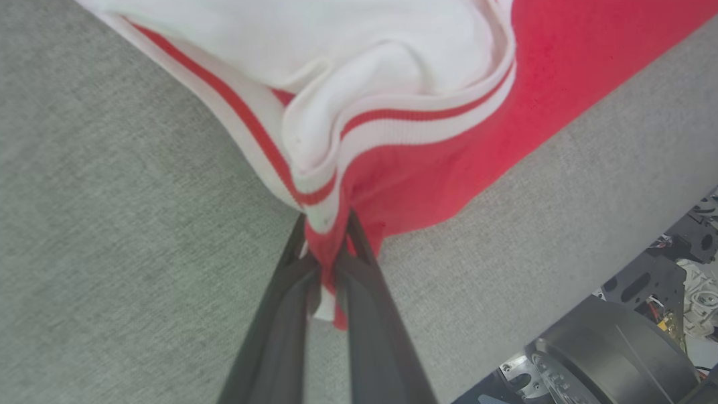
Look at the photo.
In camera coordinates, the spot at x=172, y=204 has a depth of 11 centimeters.
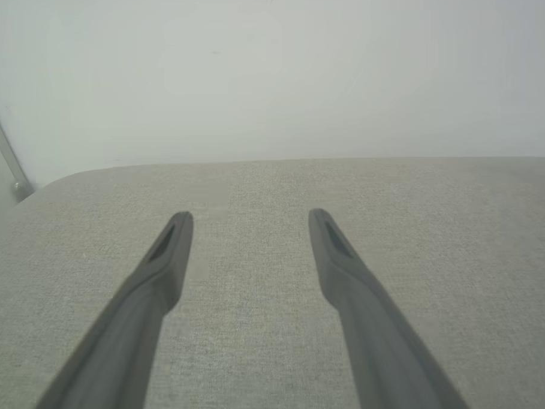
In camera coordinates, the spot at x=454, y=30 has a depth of 56 centimeters.
